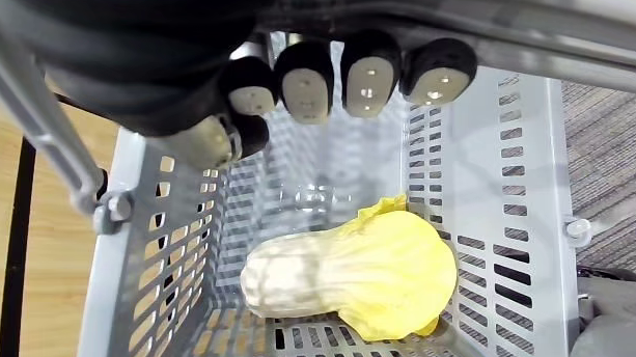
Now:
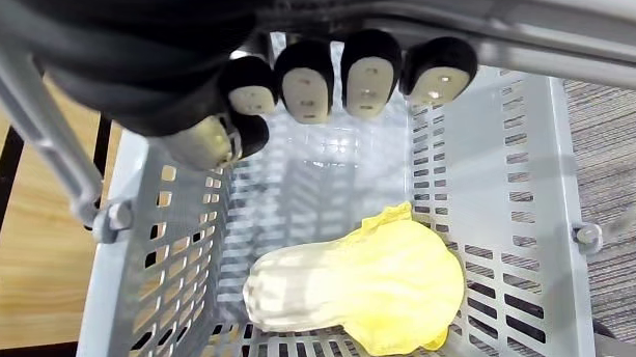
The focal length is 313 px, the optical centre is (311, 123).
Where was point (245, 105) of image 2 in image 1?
on the gripper
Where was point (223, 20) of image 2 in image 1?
on the gripper
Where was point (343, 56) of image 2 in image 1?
on the gripper
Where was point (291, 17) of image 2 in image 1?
on the gripper
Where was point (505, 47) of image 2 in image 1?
on the gripper
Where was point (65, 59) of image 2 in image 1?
on the gripper
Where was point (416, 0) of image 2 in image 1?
on the gripper
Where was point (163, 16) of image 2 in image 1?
on the gripper
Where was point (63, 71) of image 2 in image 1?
on the gripper
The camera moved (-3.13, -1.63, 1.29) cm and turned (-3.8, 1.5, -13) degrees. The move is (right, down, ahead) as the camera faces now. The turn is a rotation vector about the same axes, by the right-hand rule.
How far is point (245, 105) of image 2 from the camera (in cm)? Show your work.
Same point in image 1: it moves with the camera, so can't triangulate
Estimated depth ≈ 9.6 cm
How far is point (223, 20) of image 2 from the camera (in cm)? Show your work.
Same point in image 1: it moves with the camera, so can't triangulate
Estimated depth ≈ 6.0 cm
